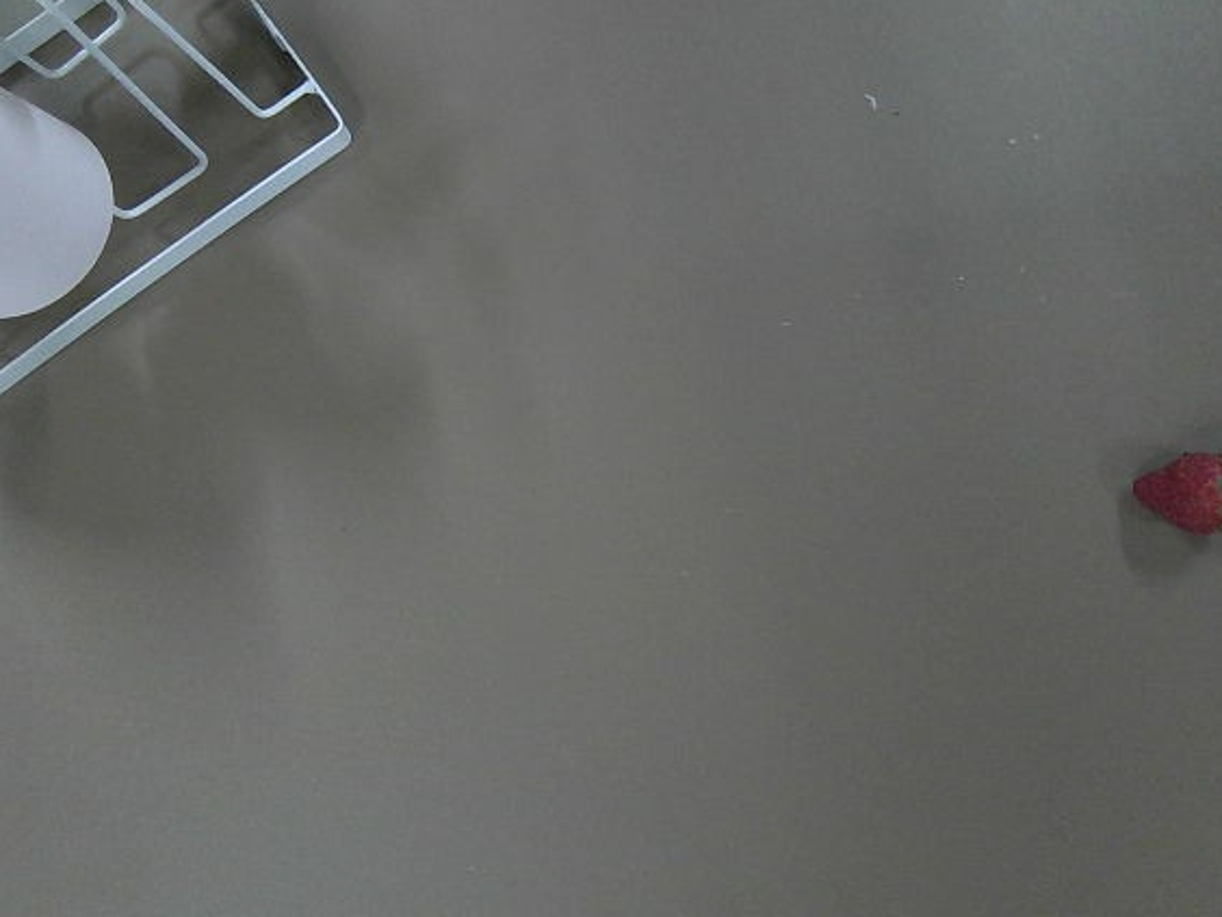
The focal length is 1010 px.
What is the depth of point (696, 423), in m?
0.41
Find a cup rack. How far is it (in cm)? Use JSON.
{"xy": [122, 139], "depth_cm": 44.8}
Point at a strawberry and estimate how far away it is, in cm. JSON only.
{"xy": [1194, 493], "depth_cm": 36.9}
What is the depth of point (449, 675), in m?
0.40
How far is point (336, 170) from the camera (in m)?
0.44
